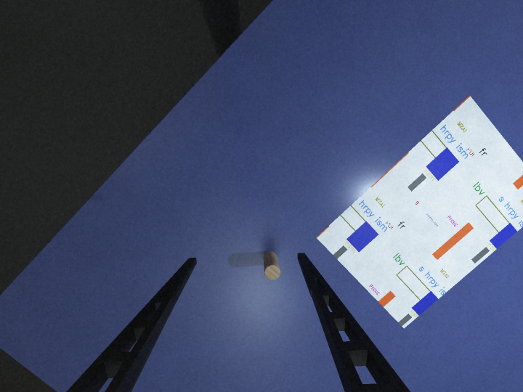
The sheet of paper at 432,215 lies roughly 0.318 m from the fingertips.
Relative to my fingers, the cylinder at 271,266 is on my right.
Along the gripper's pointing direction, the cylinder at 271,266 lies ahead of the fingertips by 0.109 m.
